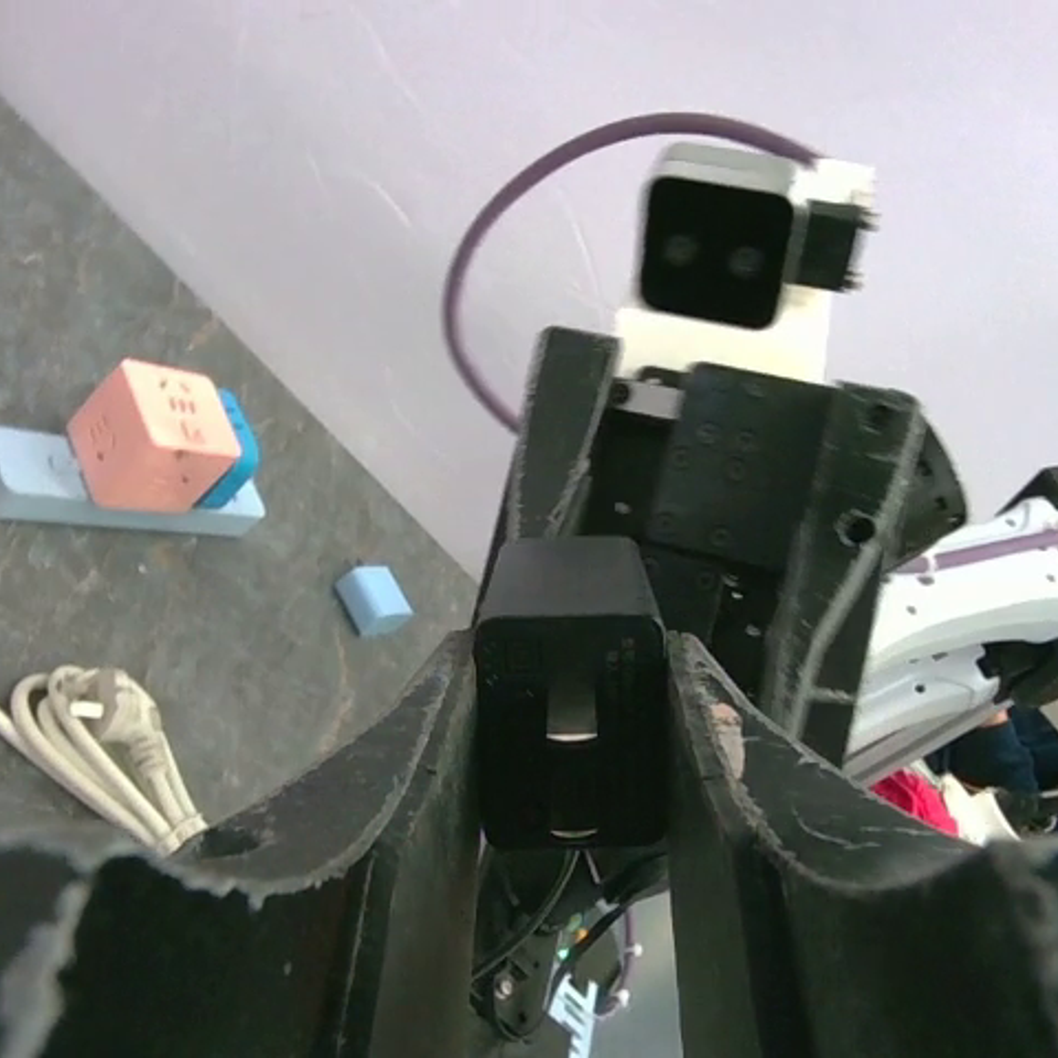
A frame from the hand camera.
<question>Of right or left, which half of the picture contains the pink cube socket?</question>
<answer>left</answer>
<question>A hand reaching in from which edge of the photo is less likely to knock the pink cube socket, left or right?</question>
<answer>right</answer>
